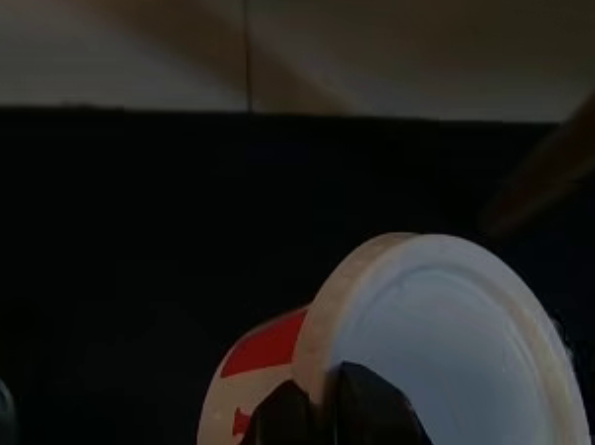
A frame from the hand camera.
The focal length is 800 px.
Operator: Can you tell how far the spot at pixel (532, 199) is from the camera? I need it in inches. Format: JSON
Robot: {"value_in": 19.6}
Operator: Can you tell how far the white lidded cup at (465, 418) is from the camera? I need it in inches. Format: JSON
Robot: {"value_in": 5.6}
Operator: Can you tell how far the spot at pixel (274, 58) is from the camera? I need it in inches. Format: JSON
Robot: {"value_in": 22.2}
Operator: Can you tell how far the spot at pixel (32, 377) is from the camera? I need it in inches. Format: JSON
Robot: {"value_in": 18.9}
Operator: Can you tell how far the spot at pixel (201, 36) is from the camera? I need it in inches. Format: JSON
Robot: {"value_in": 21.7}
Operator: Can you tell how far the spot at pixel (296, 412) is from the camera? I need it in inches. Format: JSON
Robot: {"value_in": 3.7}
